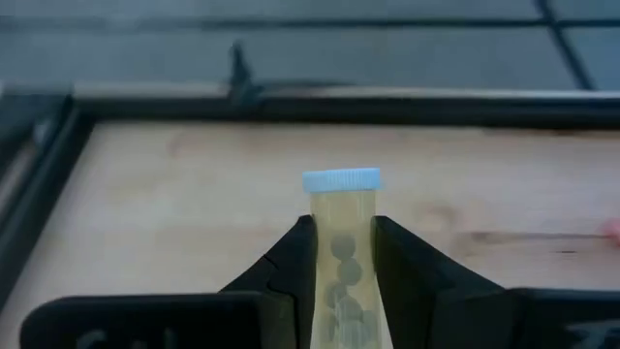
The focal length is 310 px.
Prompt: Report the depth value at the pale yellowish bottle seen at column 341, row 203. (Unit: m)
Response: 0.104 meters

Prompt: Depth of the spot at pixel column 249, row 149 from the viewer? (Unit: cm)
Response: 27.1 centimeters

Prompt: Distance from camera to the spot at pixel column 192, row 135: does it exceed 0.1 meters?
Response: yes

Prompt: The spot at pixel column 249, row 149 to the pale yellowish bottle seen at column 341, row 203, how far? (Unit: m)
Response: 0.182 meters

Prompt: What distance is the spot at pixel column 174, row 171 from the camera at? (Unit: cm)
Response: 26.3 centimeters

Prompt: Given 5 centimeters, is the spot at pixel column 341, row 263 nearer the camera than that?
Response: no

